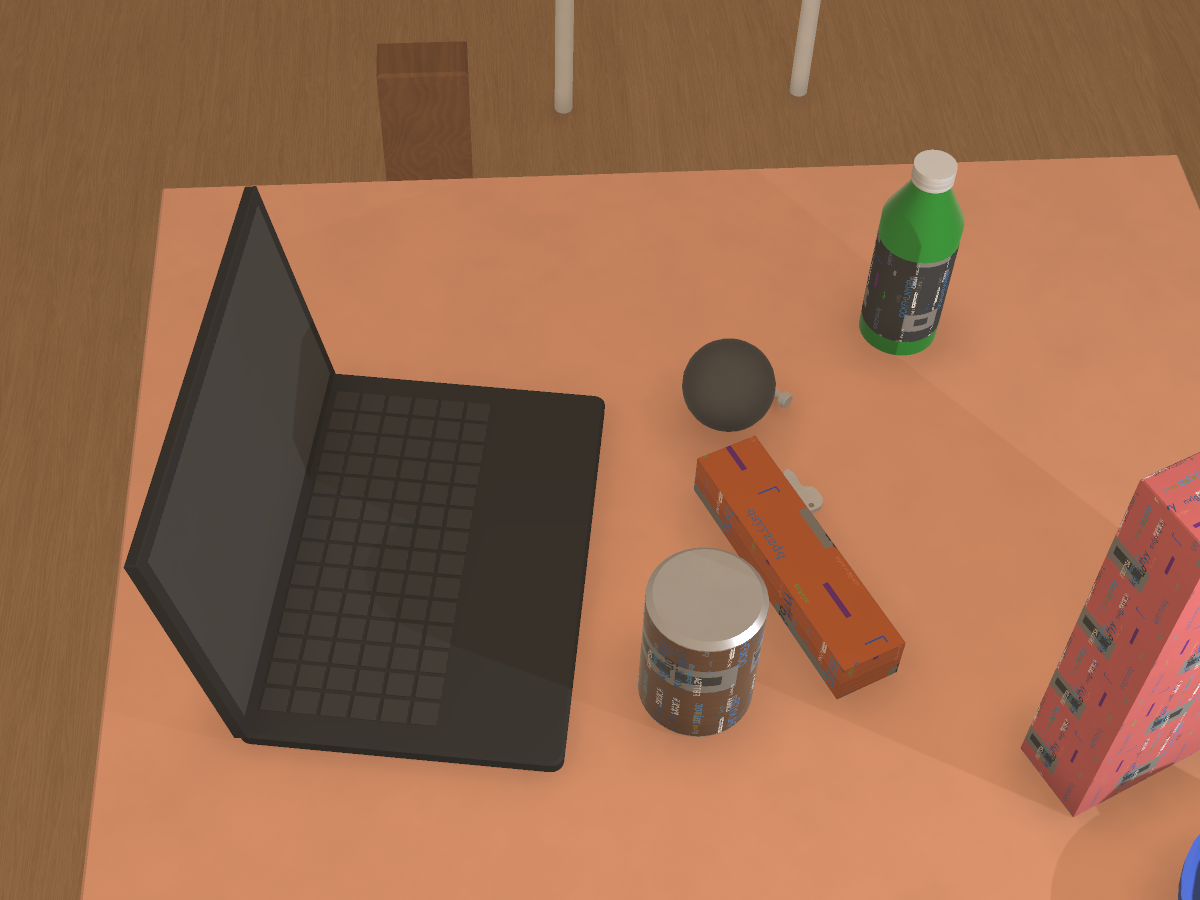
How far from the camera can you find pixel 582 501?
1190 millimetres

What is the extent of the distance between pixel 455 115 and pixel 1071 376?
1278 millimetres

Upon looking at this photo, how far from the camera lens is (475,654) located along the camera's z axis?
1.112m

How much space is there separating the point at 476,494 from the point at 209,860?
12.04 inches

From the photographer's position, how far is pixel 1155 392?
128.2cm

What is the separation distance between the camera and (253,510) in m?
1.095

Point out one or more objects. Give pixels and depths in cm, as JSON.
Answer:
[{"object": "can", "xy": [701, 640], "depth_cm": 100.8}, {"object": "box", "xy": [798, 567], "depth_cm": 113.0}]

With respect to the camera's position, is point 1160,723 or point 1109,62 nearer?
point 1160,723

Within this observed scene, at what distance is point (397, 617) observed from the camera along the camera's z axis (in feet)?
3.700

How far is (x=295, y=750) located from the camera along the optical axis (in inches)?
42.49

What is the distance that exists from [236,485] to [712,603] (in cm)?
30.3

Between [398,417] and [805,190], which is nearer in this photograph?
[398,417]

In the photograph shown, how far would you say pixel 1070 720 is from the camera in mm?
1024

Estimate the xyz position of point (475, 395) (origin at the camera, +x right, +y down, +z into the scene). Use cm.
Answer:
(-9.0, -3.9, 124.7)

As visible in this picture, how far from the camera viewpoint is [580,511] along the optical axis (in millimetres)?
1185

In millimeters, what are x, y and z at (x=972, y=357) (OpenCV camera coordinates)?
(280, -70, 1299)

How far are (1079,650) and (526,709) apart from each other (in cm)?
33.9

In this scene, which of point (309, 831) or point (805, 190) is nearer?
point (309, 831)
